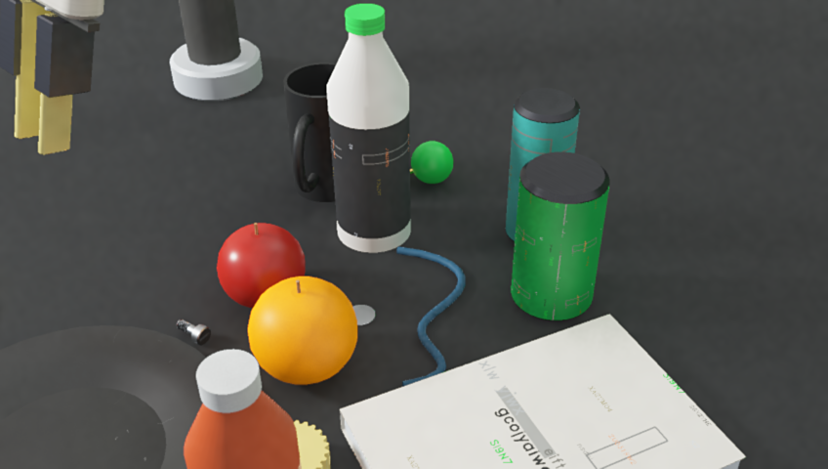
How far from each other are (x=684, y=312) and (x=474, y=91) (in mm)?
399

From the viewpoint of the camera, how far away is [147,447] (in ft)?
2.017

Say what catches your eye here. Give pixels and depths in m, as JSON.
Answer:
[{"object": "ball", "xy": [432, 162], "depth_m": 0.845}, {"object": "coin", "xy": [364, 315], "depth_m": 0.722}]

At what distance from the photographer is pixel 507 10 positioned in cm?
119.5

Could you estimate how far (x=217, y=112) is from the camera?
0.985 meters

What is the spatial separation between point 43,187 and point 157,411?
0.340 m

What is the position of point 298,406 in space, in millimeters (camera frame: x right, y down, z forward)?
(-83, 124, 648)

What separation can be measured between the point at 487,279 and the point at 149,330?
0.902ft

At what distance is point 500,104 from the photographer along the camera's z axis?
99.6cm

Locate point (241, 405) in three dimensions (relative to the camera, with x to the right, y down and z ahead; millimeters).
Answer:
(-83, 83, 436)

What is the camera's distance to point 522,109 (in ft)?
2.358

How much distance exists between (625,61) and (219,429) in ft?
2.569

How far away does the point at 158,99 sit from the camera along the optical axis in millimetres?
1011

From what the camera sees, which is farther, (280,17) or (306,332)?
(280,17)

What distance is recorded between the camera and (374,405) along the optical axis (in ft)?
2.038

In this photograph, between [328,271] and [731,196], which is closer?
[328,271]

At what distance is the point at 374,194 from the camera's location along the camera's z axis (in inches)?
29.59

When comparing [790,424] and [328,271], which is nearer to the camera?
[790,424]
